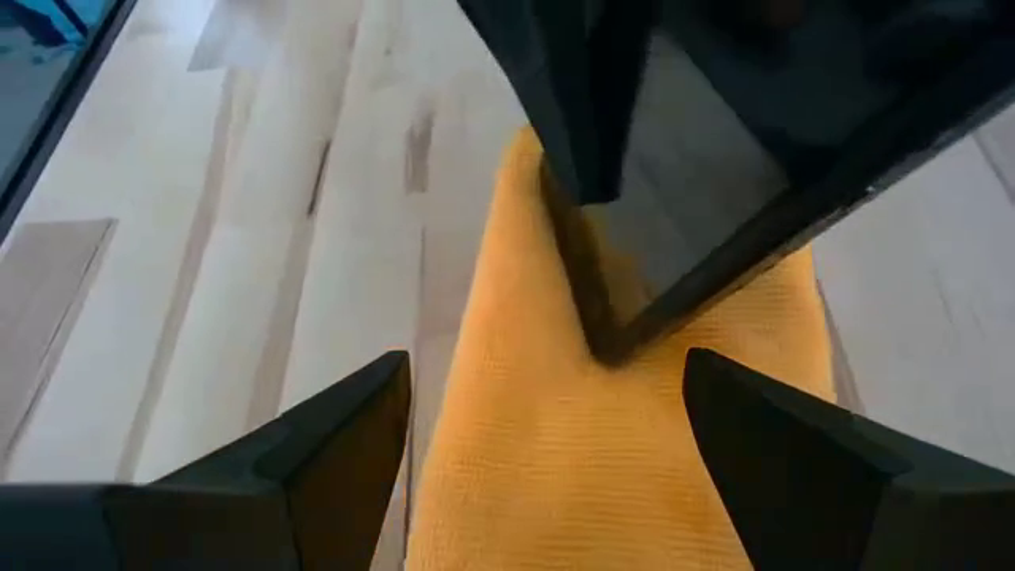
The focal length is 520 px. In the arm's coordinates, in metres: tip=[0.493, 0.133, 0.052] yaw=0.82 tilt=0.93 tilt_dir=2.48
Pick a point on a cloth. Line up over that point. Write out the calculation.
Cloth: at (565, 484)
Where the gripper would land: (560, 419)
Error right in the image ≈ 0.001 m
Error up in the image ≈ -0.016 m
Image right, in the arm's axes = (cos(yaw), sin(yaw)) = (cos(0.82), sin(0.82)) = (0.682, 0.731)
Image up, in the arm's axes = (-sin(yaw), cos(yaw)) = (-0.731, 0.682)
Move = error right × image right + error up × image up = 0.001 × (0.682, 0.731) + (-0.016) × (-0.731, 0.682) = (0.012, -0.010) m
Target = tip + move = (0.493, 0.133) + (0.012, -0.010) = (0.505, 0.123) m
Length of the move = √(0.012² + (-0.010)²) = 0.016 m
Lined up before the move (within 0.02 m)? 0.016 < 0.02, so yes
